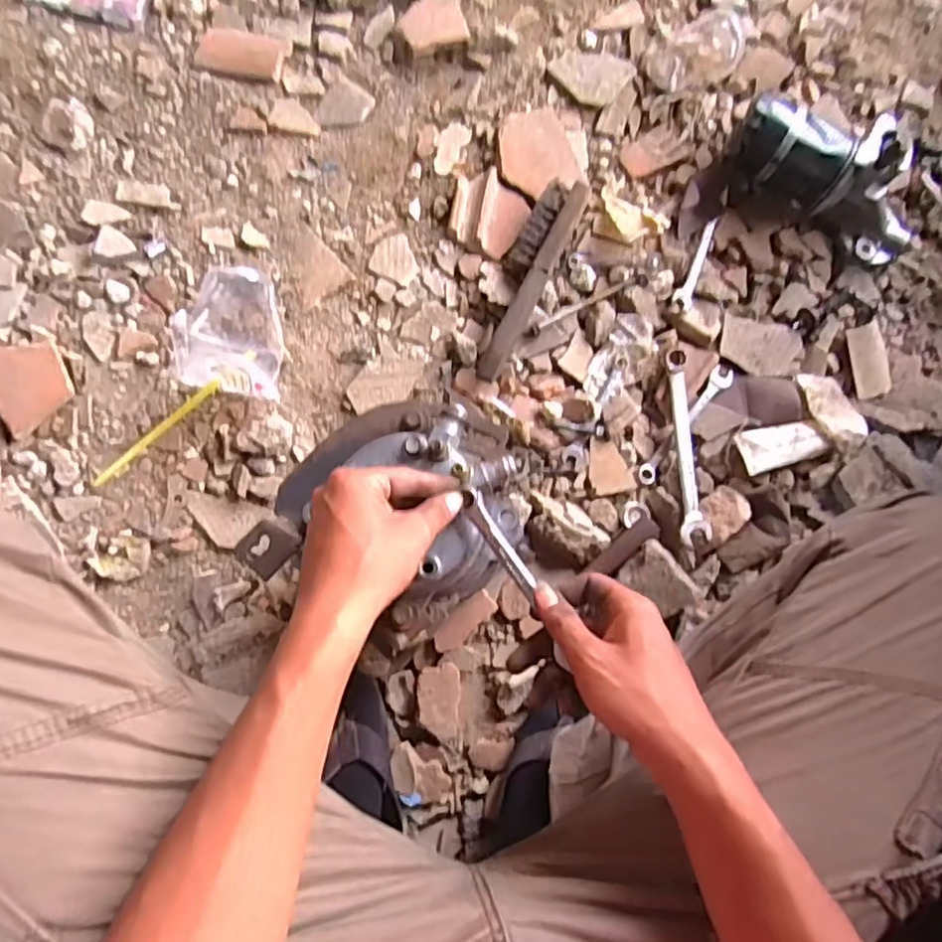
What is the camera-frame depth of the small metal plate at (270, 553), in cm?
49.6
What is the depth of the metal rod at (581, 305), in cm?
67.4
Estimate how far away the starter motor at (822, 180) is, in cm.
67.9
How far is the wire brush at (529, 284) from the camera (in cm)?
66.6
